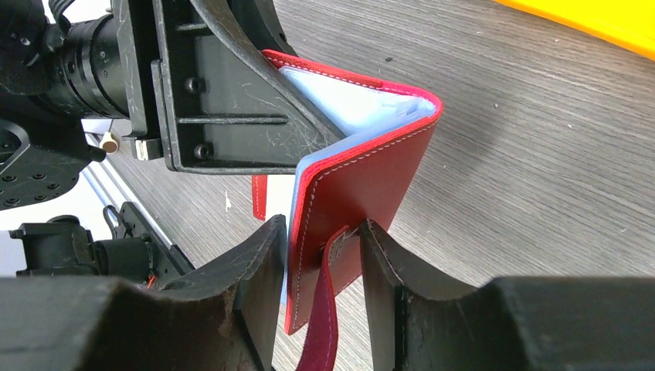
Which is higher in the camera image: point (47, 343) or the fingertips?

The fingertips.

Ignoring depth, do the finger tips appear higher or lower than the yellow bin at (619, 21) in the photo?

Lower.

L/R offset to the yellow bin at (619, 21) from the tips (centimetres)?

Right: 14.6 centimetres.

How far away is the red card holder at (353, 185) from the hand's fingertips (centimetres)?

3.8 centimetres.

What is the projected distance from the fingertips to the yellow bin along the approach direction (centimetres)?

8.5 centimetres.

